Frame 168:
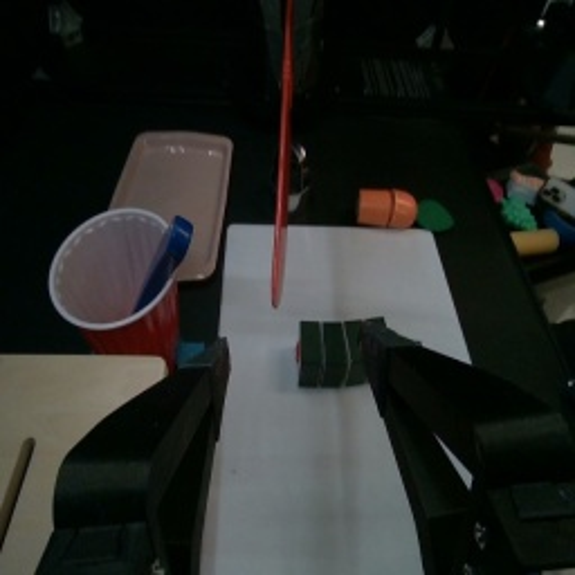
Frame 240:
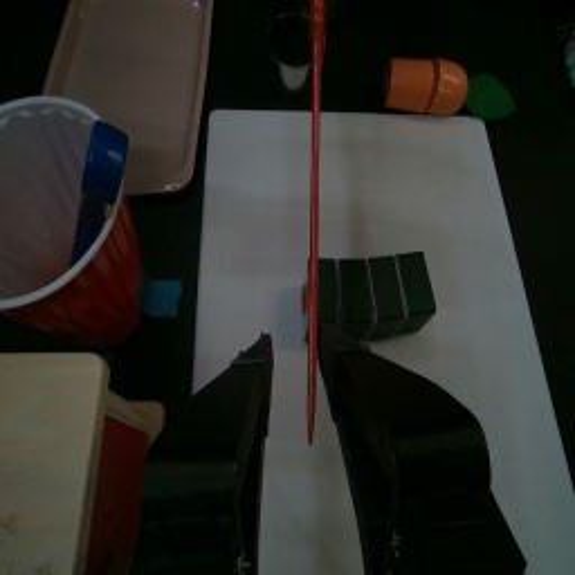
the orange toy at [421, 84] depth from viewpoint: 33.5 cm
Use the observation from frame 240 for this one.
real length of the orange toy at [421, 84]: 7.7 cm
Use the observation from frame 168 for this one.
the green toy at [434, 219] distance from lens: 48.1 cm
